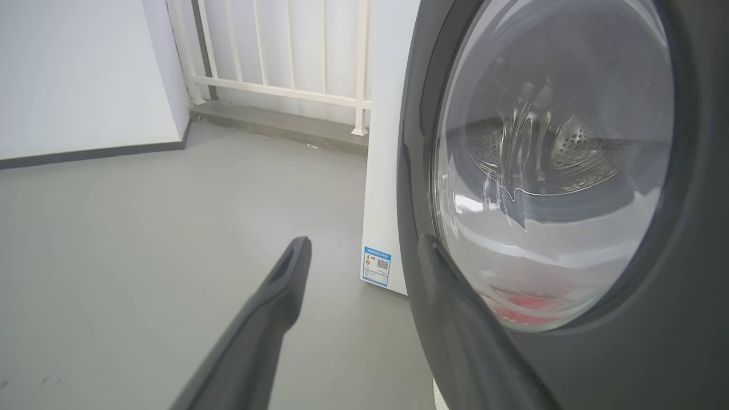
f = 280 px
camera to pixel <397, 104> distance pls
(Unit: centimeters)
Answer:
45.4 cm
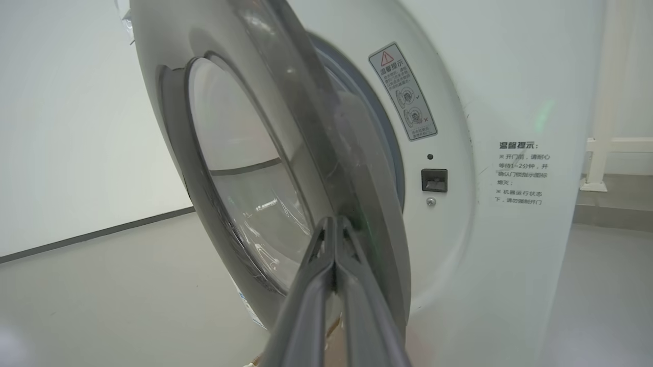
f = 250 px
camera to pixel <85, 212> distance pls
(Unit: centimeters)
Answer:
133.6 cm
